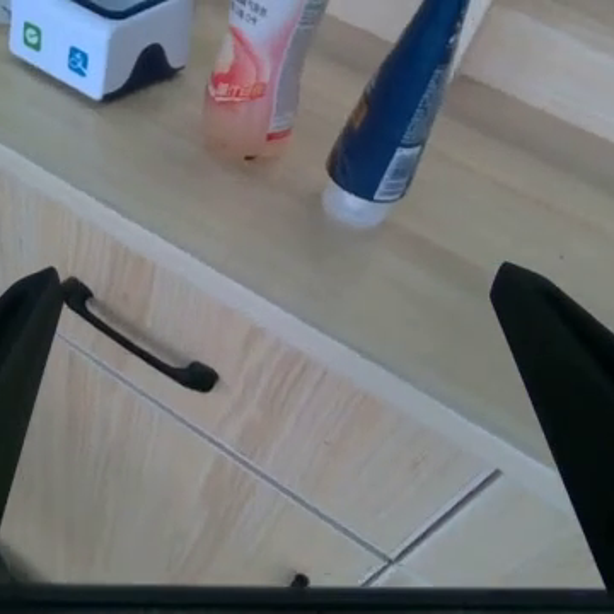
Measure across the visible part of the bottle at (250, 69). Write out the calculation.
Actual size ~ 5.9 cm
Opposite edges: (216, 59), (299, 83)
Size in the image = sqrt((299 - 216)**2 + (83 - 59)**2) = 86 px
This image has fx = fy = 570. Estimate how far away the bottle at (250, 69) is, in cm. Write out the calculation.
Depth = focal length * actual size / size in the image = 570 * 5.9 / 86 = 39.1 cm
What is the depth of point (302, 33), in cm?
35.5
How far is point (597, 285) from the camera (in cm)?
42.3
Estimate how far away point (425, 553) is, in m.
0.39
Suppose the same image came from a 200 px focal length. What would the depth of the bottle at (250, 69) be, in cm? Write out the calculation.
Depth = focal length * actual size / size in the image = 200 * 5.9 / 86 = 13.7 cm
